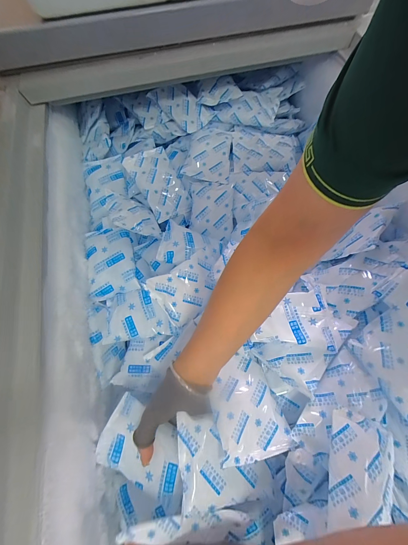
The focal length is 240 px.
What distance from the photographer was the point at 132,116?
607mm

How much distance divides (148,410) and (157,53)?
635 mm

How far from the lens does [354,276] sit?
40.1 cm

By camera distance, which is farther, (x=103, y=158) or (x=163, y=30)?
(x=103, y=158)

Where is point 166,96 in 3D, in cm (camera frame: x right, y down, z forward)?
(-8.7, -41.0, 56.9)

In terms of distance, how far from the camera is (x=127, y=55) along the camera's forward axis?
1.575 ft

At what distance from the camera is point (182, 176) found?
55.1cm

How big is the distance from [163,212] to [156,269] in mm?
132

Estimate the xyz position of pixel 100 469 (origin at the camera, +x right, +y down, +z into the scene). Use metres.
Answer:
(-0.145, 0.277, 0.344)

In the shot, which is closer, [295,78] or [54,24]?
[54,24]

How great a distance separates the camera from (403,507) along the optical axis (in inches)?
12.39

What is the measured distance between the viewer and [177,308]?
1.305 feet

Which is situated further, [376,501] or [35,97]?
[35,97]

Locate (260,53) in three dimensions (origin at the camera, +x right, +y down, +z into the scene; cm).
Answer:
(11.5, -44.3, 49.6)

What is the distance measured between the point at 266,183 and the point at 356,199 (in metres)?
0.375

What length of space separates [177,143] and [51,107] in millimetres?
267

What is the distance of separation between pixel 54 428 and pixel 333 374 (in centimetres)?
36.4

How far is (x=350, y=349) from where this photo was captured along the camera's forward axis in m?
0.360

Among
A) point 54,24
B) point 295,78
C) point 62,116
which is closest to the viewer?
point 54,24

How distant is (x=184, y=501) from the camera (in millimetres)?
276

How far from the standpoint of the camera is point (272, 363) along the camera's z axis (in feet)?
1.183

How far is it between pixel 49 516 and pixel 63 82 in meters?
0.646

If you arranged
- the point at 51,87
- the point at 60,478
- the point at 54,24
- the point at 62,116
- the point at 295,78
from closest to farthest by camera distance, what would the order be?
the point at 60,478
the point at 54,24
the point at 51,87
the point at 62,116
the point at 295,78
